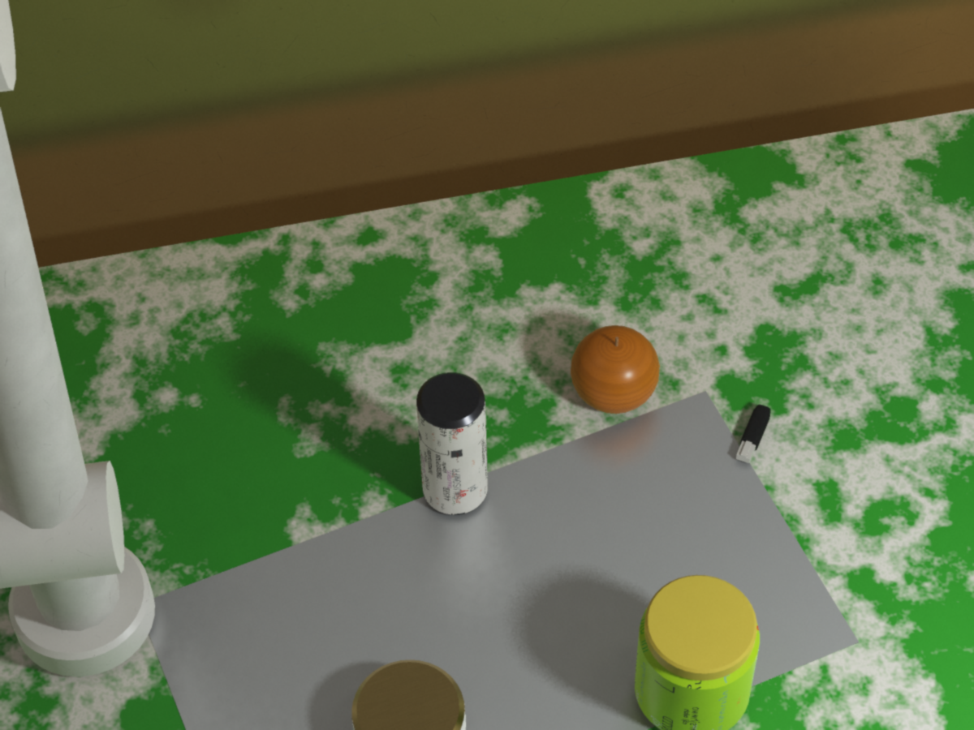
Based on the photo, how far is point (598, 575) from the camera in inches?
66.30

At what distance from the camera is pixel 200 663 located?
5.393ft

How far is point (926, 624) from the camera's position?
1.654 meters

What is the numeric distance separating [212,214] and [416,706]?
61.2 centimetres

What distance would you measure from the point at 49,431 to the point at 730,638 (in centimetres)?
50.7

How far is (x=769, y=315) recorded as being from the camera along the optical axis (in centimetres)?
183.3

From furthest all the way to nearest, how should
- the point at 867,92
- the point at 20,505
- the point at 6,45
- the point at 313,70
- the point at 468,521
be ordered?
1. the point at 867,92
2. the point at 313,70
3. the point at 468,521
4. the point at 20,505
5. the point at 6,45

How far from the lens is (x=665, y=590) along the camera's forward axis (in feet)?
5.090

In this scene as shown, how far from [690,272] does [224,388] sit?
42.1cm

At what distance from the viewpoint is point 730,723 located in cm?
159.0

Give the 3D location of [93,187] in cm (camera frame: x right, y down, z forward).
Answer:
(-36.0, -16.2, 193.3)

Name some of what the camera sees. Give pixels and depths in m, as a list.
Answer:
- can [452,443]: 1.628 m

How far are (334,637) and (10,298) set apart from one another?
0.422 metres

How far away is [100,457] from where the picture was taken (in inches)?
69.22

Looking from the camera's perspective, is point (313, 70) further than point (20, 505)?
Yes

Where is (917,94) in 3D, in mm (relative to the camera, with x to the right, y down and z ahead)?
(422, -266, 2070)

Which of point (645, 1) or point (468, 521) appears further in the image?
point (645, 1)

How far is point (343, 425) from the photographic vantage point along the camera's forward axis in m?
1.773
